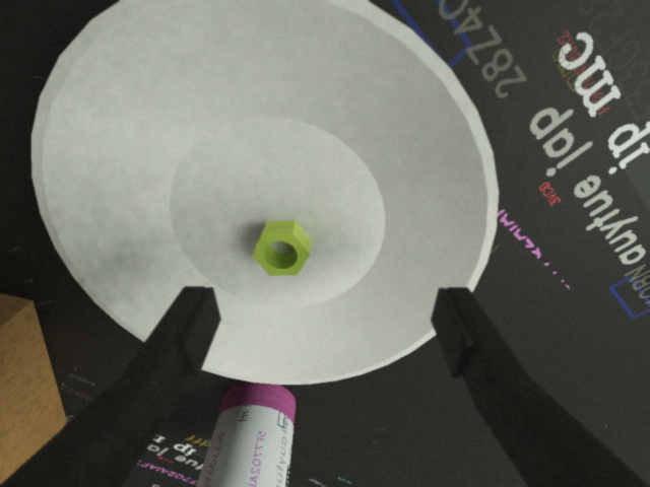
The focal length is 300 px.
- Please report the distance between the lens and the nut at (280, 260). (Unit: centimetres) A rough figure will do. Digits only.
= 12
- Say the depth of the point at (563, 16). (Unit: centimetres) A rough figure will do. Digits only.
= 9
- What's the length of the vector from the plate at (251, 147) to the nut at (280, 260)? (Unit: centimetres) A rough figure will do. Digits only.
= 4
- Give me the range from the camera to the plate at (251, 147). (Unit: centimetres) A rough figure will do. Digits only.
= 10
